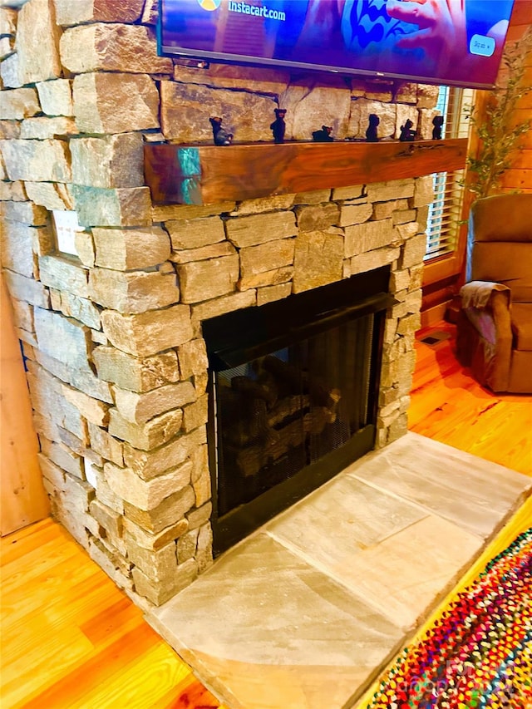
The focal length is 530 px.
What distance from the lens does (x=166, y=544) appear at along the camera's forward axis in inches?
66.3

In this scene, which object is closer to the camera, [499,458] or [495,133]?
[499,458]

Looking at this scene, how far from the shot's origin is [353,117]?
1836 millimetres

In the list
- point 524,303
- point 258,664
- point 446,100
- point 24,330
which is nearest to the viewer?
point 258,664

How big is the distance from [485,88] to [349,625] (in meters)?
2.08

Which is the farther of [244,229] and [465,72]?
[465,72]

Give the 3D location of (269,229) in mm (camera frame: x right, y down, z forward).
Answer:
(12, -387, 1661)

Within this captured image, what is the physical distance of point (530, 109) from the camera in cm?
396

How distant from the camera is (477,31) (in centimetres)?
193

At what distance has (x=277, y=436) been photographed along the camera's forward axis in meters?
2.06

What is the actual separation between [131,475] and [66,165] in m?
0.89

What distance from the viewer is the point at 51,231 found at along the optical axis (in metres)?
1.66

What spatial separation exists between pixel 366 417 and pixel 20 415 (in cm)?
149

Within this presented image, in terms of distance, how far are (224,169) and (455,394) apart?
7.63 feet

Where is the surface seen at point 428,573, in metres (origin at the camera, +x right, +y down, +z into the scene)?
(0.57, 0.77, 1.88)

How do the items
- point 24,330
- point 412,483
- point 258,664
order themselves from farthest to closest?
point 412,483 → point 24,330 → point 258,664

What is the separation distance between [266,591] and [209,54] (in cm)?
161

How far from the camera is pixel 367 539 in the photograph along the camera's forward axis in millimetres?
2035

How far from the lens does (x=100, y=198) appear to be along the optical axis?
1.35 meters

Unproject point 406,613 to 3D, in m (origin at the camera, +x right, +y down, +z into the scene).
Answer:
(0.45, 0.84, 1.72)

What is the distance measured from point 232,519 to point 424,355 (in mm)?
2203

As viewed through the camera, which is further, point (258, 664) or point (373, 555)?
point (373, 555)

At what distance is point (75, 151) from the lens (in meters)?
1.37
